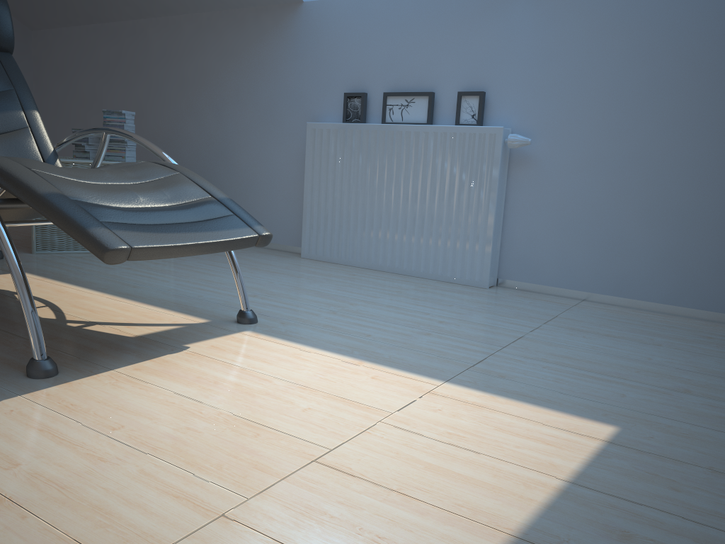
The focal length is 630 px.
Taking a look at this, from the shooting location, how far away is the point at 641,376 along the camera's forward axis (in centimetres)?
191

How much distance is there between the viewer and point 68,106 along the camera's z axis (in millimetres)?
5085

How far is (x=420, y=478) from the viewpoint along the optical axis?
121 cm

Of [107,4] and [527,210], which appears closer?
[527,210]

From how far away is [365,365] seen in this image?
1.85 meters

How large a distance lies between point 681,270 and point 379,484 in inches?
84.8

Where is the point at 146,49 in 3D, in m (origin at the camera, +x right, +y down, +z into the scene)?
(-1.55, -1.59, 4.50)

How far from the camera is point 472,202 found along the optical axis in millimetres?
3146

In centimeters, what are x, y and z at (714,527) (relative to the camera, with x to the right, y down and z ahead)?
(62, 45, 110)

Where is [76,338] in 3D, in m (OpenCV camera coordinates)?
(-0.89, 0.21, 1.95)

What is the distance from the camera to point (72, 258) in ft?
10.8

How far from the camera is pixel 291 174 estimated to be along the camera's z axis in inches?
154

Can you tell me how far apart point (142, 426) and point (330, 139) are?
248 centimetres

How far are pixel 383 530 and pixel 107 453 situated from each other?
0.57 meters

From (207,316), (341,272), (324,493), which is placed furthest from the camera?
(341,272)

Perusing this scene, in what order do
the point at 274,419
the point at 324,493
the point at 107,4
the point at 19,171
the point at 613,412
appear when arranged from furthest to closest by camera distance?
1. the point at 107,4
2. the point at 19,171
3. the point at 613,412
4. the point at 274,419
5. the point at 324,493

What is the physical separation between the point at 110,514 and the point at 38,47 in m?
5.28

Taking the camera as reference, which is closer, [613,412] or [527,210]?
[613,412]

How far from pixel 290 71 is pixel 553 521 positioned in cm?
329

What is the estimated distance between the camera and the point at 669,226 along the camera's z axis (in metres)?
2.79

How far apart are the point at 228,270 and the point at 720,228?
2298 mm

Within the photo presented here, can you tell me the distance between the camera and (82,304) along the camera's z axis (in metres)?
2.36

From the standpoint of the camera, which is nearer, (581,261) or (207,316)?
(207,316)
